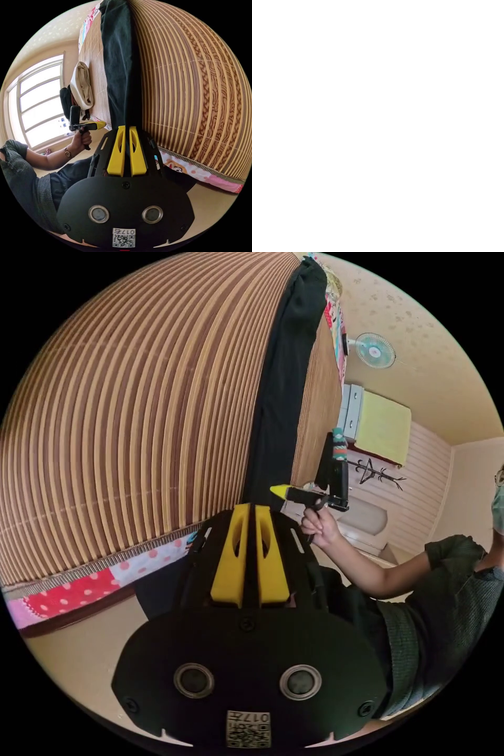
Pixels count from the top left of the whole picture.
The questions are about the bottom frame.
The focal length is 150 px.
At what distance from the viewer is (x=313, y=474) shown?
840 mm

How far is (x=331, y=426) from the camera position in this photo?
2.719ft
